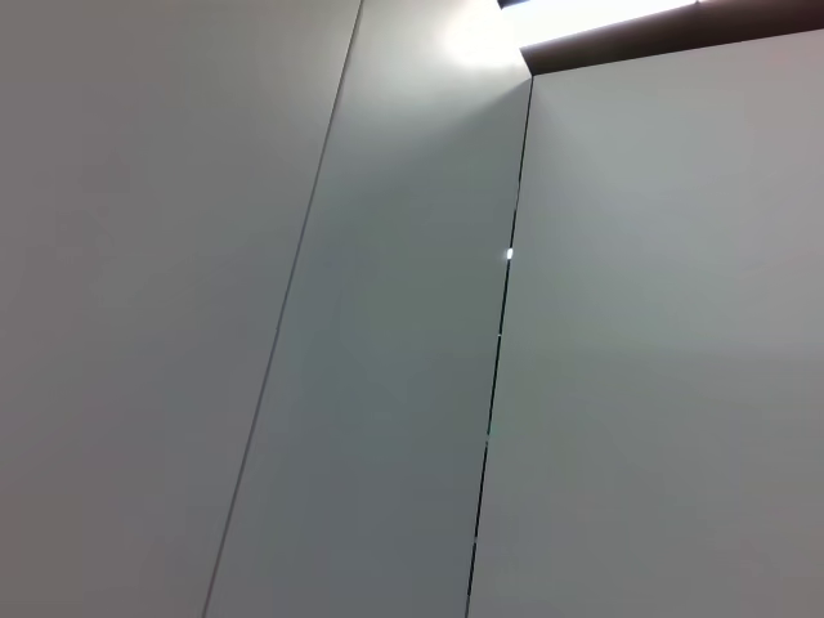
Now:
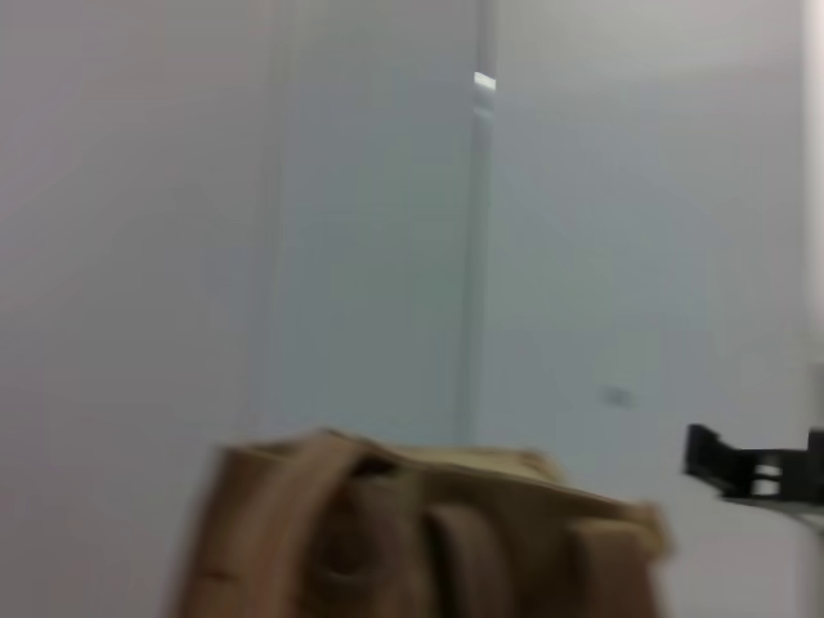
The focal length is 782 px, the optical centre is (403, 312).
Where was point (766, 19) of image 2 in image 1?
out of view
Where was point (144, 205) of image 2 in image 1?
[143, 434]
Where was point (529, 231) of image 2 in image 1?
[581, 523]
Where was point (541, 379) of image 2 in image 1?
out of view
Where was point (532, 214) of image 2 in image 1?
[585, 503]
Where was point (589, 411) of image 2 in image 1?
out of view
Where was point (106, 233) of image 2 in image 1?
[80, 468]
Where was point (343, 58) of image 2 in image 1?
[405, 291]
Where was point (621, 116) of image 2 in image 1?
[701, 407]
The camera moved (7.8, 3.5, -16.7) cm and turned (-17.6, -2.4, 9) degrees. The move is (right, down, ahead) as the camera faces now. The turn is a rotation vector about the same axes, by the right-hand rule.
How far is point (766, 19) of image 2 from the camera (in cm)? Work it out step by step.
Same point in image 1: out of view, so can't triangulate
Depth: about 90.6 cm
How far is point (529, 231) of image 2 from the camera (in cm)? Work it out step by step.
Same point in image 1: (581, 523)
Lens distortion: small
Without the rotation = (581, 523) rotated by (17.6, 2.4, -9) degrees = (622, 248)
Parallax in x = 622 - 529 = 93 px
Pixels from centre = 622 - 403 = 219 px
Depth = (focal length * move right - pixels from centre * move ahead) / parallax = (782 * 7.8 - 219 * (-16.7)) / 93 = (6099.6 - (-3657.3)) / 93 = 9756.9 / 93 = 104.9 cm
